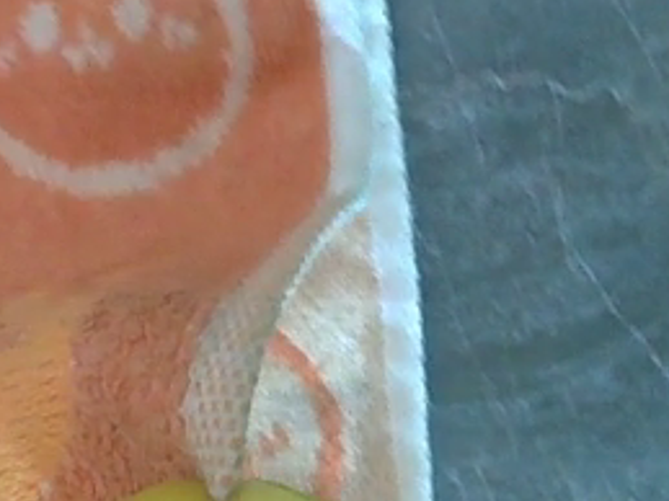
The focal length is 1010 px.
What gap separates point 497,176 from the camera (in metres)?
0.150

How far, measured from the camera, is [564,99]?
0.147 meters

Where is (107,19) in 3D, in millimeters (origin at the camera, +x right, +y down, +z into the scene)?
(-34, -35, 147)

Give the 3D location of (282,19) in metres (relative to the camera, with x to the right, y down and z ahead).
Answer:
(-0.008, -0.033, 0.143)

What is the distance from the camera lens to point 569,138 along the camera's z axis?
14.7 centimetres

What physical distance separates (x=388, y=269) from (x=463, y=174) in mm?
18

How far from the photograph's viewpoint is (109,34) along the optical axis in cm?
14.7

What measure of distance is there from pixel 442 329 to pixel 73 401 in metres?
0.069

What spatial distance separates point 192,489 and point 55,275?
73mm

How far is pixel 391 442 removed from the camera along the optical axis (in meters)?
0.148

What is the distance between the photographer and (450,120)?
0.492ft

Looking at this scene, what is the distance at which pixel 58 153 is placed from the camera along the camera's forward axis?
5.95 inches

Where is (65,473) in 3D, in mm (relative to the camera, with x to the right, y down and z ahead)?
(-27, 22, 100)

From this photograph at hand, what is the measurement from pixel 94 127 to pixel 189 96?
16 mm

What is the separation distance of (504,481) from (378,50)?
0.067 m

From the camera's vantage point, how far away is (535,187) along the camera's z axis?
0.149 m

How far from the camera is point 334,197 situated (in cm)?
14.3

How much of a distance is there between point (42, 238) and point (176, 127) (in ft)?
0.091
